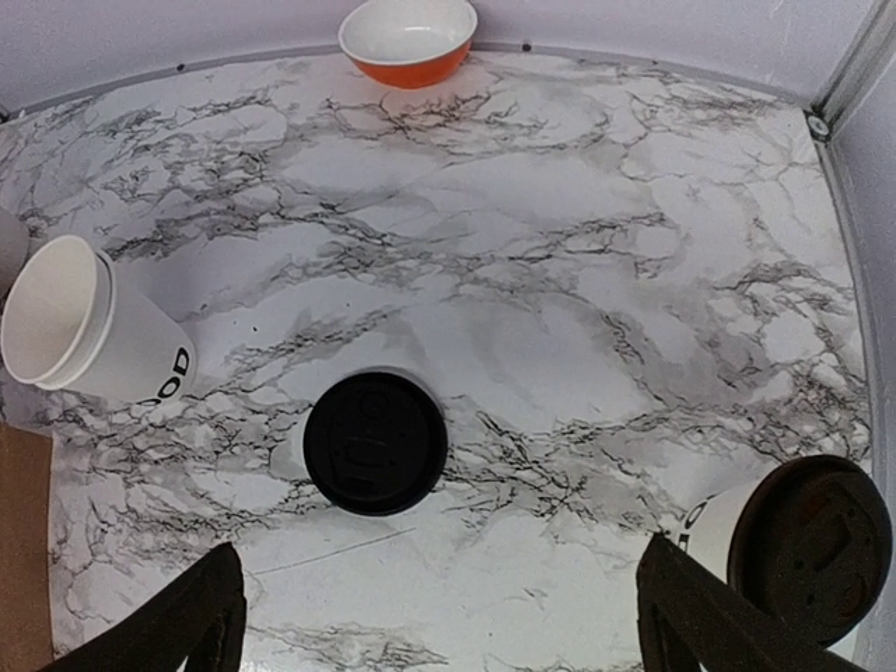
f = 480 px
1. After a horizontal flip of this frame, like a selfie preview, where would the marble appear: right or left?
left
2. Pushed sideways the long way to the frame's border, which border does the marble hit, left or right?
left
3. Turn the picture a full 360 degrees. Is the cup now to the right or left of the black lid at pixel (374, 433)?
right
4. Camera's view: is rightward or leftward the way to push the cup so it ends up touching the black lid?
leftward
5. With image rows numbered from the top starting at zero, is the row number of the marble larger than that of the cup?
no
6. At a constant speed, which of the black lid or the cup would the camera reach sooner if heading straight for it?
the cup
